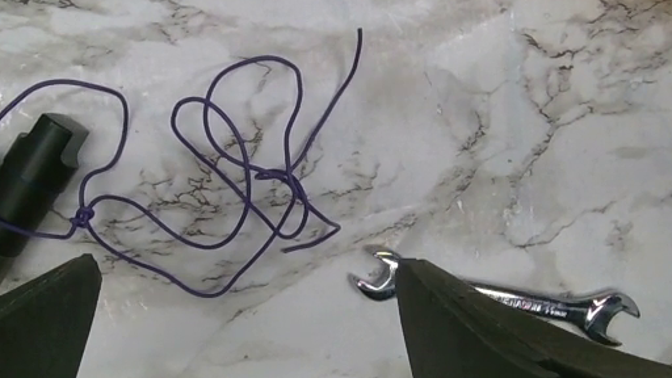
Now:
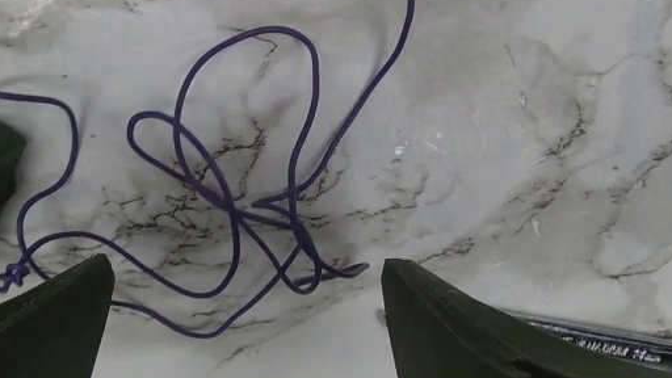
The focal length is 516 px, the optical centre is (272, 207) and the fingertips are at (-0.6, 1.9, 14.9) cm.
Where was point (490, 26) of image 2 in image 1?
[413, 59]
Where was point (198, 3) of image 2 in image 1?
[218, 39]
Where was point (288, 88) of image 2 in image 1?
[278, 99]
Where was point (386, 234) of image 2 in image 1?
[351, 210]
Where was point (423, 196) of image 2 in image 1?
[376, 180]
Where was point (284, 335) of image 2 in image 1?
[275, 297]
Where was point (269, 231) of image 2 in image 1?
[265, 207]
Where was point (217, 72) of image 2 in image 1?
[229, 86]
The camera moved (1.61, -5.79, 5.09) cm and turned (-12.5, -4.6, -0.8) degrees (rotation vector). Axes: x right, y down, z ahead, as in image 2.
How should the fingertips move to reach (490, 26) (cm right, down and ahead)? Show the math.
Same point in image 1: (413, 59)
Lens distortion: small
Without the rotation = (413, 59) rotated by (12.5, 4.6, 0.8) degrees = (478, -77)
Shift in y = -77 - 26 = -103 px
Pixels from centre = -77 - 207 = -284 px
Depth = (focal length * move down - pixels from centre * move ahead) / shift = (516 * (-5.79) - (-284) * 5.09) / (-103) = (-2987.64 - (-1445.56)) / (-103) = -1542.08 / (-103) = 15.0 cm
Right of the camera = (x - centre x) * depth / focal length = (490 - 272) * 15.0 / 516 = 6.3 cm
Down from the camera = (y - centre y) * depth / focal length = (26 - 207) * 15.0 / 516 = -5.3 cm
Offset = (right, down, depth) - fingertips = (6.3, -5.3, 15.0) - (-0.6, 1.9, 14.9) = (6.9, -7.2, 0.1) cm
Would closing now pinch that exact spot? no
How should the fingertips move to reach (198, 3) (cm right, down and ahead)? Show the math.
Same point in image 1: (218, 39)
Lens distortion: small
Without the rotation = (218, 39) rotated by (12.5, 4.6, 0.8) degrees = (260, -97)
Shift in y = -97 - 3 = -100 px
Pixels from centre = -97 - 207 = -304 px
Depth = (focal length * move down - pixels from centre * move ahead) / shift = (516 * (-5.79) - (-304) * 5.09) / (-100) = (-2987.64 - (-1547.36)) / (-100) = -1440.28 / (-100) = 14.4 cm
Right of the camera = (x - centre x) * depth / focal length = (198 - 272) * 14.4 / 516 = -2.1 cm
Down from the camera = (y - centre y) * depth / focal length = (3 - 207) * 14.4 / 516 = -5.7 cm
Offset = (right, down, depth) - fingertips = (-2.1, -5.7, 14.4) - (-0.6, 1.9, 14.9) = (-1.5, -7.6, -0.5) cm
Would closing now pinch that exact spot? no
